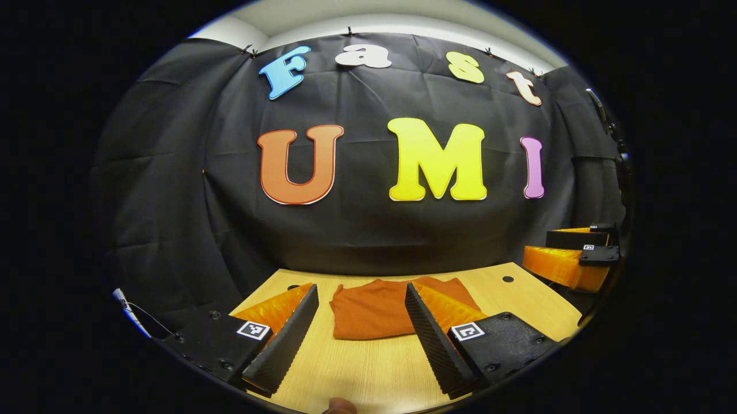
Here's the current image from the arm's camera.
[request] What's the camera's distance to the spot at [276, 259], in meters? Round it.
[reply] Roughly 0.67 meters
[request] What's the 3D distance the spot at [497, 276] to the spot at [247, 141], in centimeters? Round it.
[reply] Roughly 112 centimeters
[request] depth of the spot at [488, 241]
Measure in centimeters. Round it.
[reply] Roughly 59 centimeters
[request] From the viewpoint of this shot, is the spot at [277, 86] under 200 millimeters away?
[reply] No
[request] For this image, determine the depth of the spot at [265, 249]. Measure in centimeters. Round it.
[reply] Roughly 65 centimeters
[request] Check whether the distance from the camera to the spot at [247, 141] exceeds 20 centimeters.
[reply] Yes
